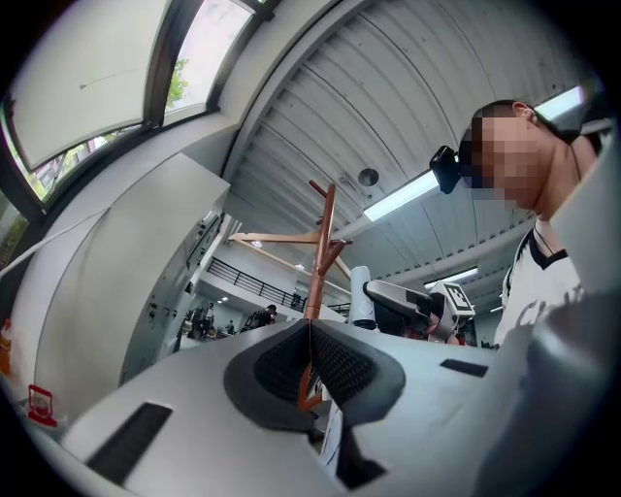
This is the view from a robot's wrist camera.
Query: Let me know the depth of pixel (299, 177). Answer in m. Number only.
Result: 1.81
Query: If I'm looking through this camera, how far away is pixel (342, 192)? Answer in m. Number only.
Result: 1.88
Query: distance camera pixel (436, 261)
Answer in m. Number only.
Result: 2.58
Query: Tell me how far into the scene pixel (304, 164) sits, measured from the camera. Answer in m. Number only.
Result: 1.66
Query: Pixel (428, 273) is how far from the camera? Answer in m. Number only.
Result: 2.66
